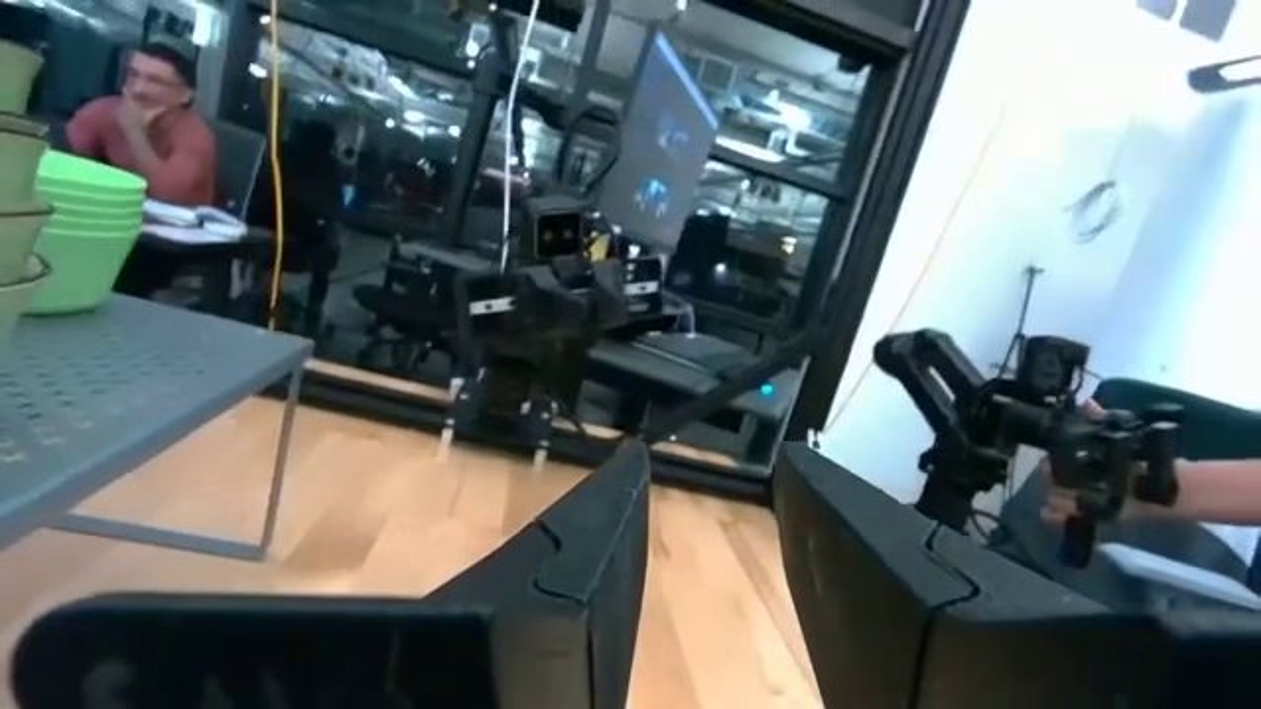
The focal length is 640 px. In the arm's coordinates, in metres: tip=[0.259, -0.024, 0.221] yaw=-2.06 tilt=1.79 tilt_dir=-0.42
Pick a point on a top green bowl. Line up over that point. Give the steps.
Top green bowl: at (71, 174)
Spot straight below the gripper: below the image
Gap right in the image: about -0.298 m
Gap up in the image: about 0.209 m
Image right, in the arm's axes = (cos(yaw), sin(yaw)) = (cos(-2.06), sin(-2.06)) = (-0.470, -0.883)
Image up, in the arm's axes = (-sin(yaw), cos(yaw)) = (0.883, -0.470)
Move = gap right * image right + gap up * image up = -0.298 * (-0.470, -0.883) + 0.209 * (0.883, -0.470) = (0.325, 0.165) m
New position = tip + move = (0.259, -0.024) + (0.325, 0.165) = (0.584, 0.141) m
Length of the move = sqrt(0.325^2 + 0.165^2) = 0.364 m
Lined up already (within 0.02 m)? 0.364 >= 0.02, so no
